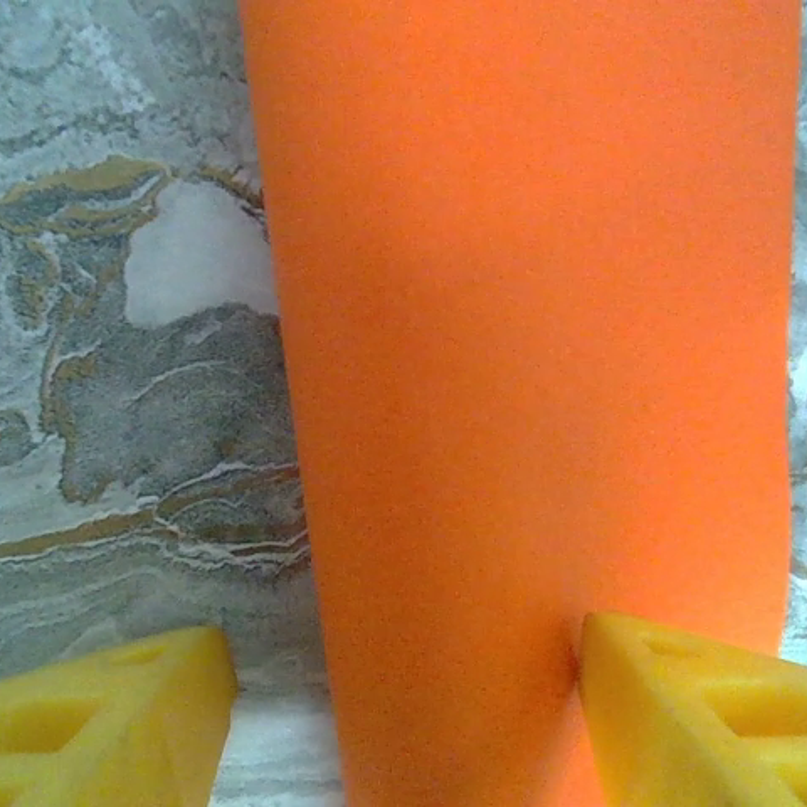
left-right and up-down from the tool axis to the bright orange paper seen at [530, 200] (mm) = 16 to the right, 59 up
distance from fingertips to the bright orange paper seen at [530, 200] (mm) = 64
